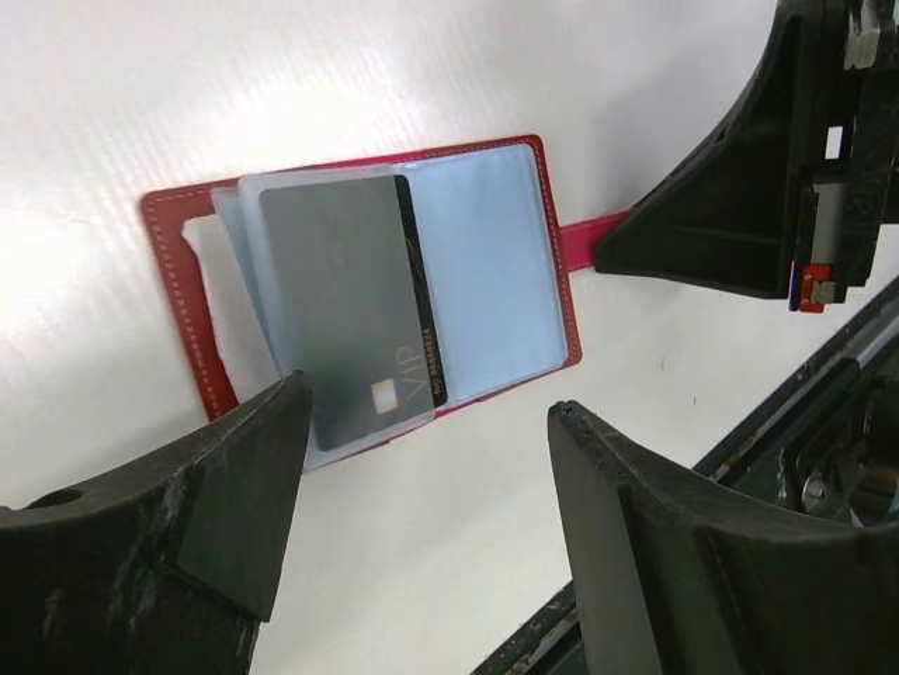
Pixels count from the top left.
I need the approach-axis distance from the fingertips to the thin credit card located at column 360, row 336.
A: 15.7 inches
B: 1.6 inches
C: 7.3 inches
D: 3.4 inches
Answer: B: 1.6 inches
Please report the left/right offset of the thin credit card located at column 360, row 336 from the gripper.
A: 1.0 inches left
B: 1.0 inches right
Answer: A: 1.0 inches left
